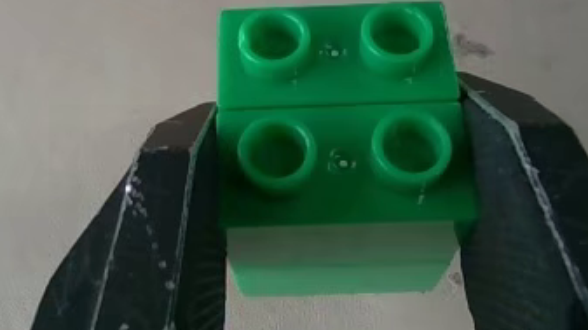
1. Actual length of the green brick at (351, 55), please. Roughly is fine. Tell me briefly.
Probably 3 cm.
